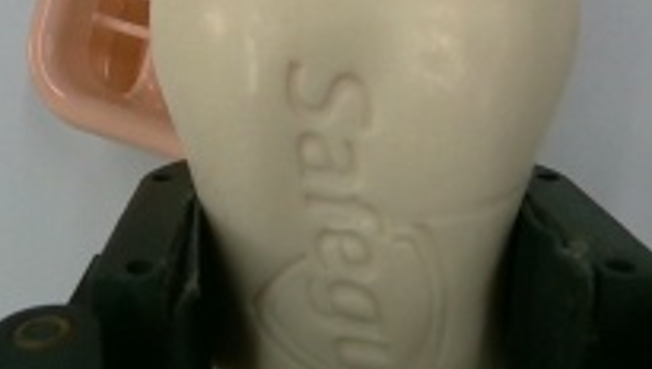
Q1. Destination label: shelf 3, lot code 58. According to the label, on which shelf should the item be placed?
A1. The item should be placed on shelf 3.

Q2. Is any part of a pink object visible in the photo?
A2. Yes, part of a pink object is visible.

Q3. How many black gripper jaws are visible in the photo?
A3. Two black gripper jaws are visible.

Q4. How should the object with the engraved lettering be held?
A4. Gently but firmly, by its sides.

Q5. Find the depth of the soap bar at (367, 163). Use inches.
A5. About 3.1 inches

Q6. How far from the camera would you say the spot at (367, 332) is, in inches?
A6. About 3.3 inches

